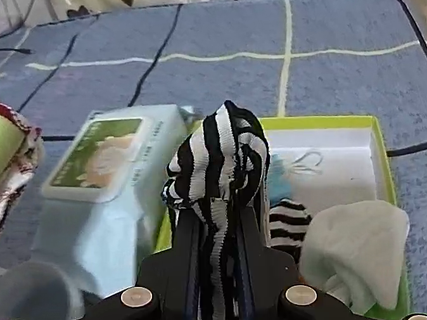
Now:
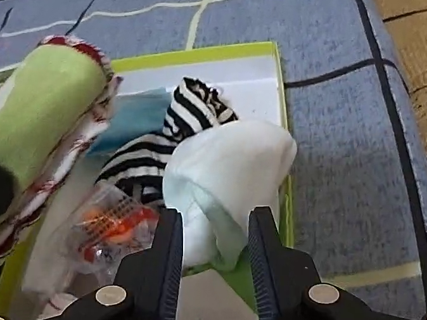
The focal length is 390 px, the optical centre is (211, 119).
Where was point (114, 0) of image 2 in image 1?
[193, 42]
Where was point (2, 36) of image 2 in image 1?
[69, 64]
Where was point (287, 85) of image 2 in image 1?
[379, 154]
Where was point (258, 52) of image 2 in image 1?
[357, 125]
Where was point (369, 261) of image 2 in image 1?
out of view
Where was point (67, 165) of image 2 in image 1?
moved
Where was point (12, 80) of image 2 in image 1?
moved
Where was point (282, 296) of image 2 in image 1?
on the gripper
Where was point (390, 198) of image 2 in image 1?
out of view
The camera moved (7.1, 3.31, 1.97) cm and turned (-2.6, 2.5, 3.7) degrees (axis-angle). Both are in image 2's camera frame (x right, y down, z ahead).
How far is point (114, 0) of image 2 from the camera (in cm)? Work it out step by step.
In image 1: (193, 42)
Lens distortion: too large to triangulate
Estimated depth ≈ 48.0 cm
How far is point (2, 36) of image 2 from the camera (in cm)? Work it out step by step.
In image 1: (69, 64)
Lens distortion: too large to triangulate
Estimated depth ≈ 50.0 cm
